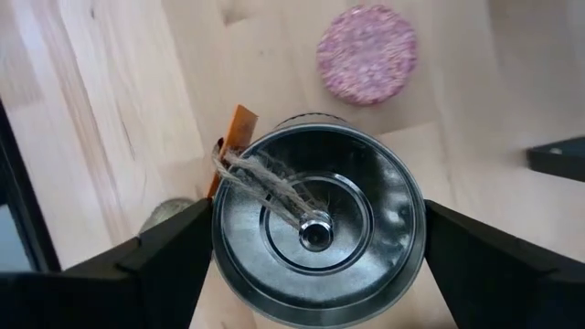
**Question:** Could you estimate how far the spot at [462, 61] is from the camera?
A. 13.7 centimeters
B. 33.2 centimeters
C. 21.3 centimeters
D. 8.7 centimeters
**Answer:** C

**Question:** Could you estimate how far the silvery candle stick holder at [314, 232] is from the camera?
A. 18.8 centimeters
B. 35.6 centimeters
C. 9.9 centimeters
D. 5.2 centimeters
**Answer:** C

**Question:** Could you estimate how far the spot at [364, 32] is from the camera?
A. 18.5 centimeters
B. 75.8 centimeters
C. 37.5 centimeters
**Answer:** A

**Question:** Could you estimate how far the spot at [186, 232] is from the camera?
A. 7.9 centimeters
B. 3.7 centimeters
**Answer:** A

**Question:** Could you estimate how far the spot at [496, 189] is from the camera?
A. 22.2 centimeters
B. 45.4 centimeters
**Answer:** A

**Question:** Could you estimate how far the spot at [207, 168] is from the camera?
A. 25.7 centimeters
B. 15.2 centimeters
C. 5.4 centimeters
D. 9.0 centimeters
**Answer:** A

